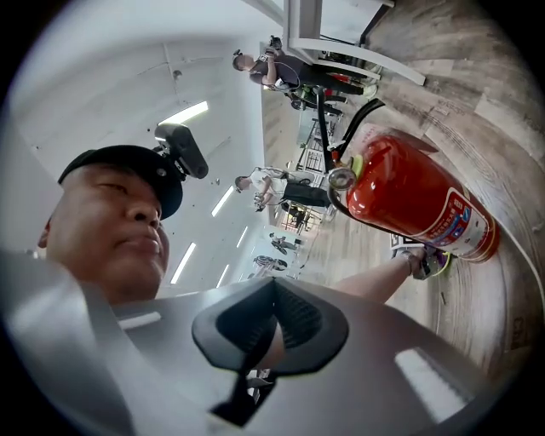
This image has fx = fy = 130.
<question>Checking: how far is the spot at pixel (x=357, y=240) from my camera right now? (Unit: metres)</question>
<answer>0.833</answer>
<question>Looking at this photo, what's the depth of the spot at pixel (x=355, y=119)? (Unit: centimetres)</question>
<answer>12.0</answer>
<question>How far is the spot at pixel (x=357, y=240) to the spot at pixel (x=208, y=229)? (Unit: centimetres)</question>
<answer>510.8</answer>
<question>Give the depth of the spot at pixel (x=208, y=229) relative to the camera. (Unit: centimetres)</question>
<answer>474.9</answer>
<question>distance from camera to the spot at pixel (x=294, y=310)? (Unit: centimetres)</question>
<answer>7.6</answer>
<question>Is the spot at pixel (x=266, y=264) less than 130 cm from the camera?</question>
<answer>No.</answer>
